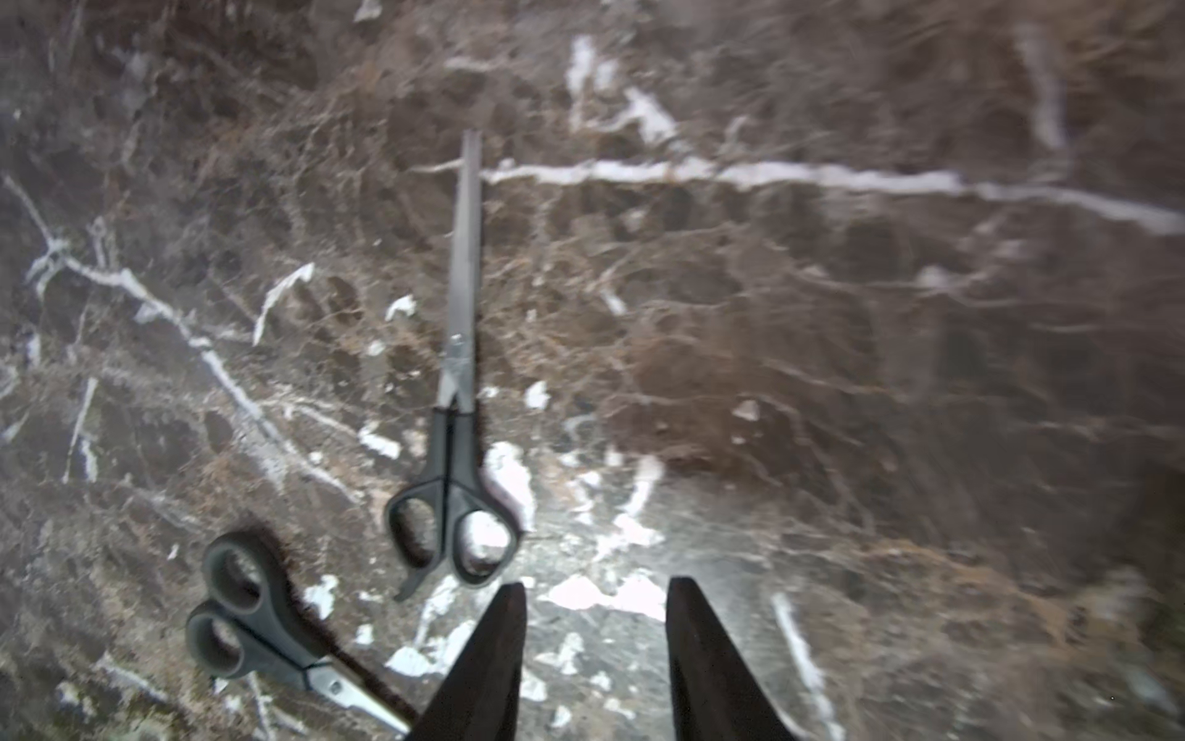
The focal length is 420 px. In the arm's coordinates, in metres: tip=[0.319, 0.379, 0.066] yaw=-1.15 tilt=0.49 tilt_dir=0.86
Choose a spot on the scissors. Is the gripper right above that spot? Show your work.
Scissors: at (249, 608)
Going straight down, the gripper lands at: (621, 523)
Gap right in the image ~ -0.154 m
Gap up in the image ~ -0.044 m
Image right, in the arm's axes = (cos(yaw), sin(yaw)) = (cos(-1.15), sin(-1.15)) = (0.408, -0.913)
Image up, in the arm's axes = (-sin(yaw), cos(yaw)) = (0.913, 0.408)
Move = gap right * image right + gap up * image up = -0.154 * (0.408, -0.913) + (-0.044) * (0.913, 0.408) = (-0.103, 0.123) m
Goal = tip + move = (0.319, 0.379) + (-0.103, 0.123) = (0.216, 0.502) m
Distance to move = sqrt((-0.103)**2 + 0.123**2) = 0.160 m
Lined up (within 0.02 m)? 0.160 >= 0.02, so no
